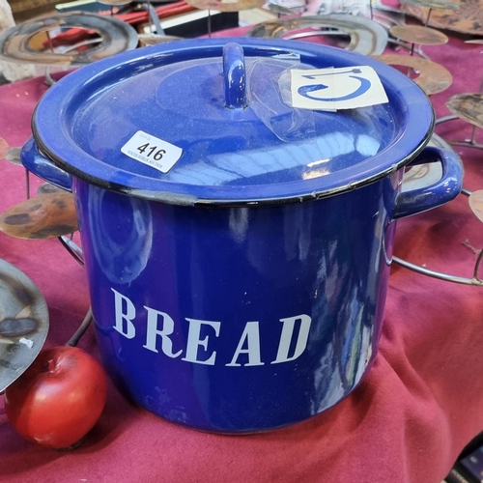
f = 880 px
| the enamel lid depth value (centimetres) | 64.1 |
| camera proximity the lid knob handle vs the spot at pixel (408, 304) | lid knob handle |
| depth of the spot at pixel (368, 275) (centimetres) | 66.1 |
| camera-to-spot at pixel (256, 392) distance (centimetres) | 67.2 |
